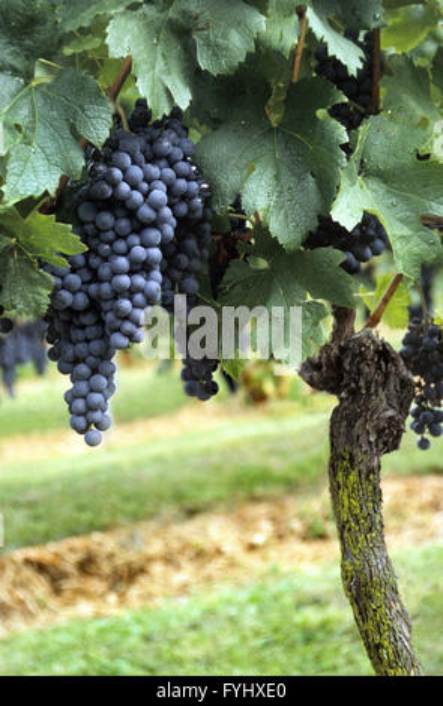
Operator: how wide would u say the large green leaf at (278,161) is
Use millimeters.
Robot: 115
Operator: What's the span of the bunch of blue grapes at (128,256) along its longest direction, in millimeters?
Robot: 230
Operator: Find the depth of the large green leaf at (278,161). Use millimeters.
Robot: 949
